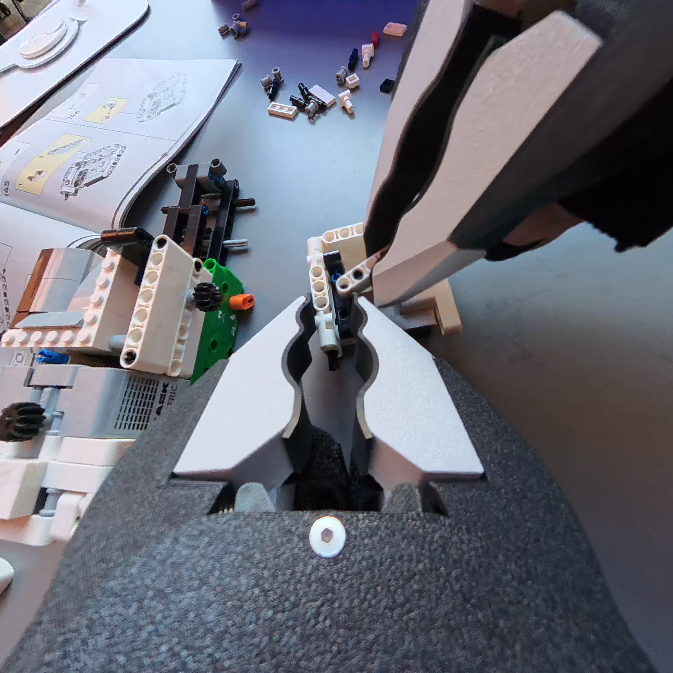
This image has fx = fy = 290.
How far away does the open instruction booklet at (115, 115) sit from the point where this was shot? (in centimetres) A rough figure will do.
26 cm
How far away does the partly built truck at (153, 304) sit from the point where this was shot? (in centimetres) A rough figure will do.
11 cm
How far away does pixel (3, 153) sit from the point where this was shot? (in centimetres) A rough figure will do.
25 cm
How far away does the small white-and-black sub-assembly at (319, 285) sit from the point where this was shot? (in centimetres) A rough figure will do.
14 cm
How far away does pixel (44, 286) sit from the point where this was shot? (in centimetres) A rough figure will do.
13 cm
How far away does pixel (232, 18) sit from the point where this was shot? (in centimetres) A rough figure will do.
28 cm
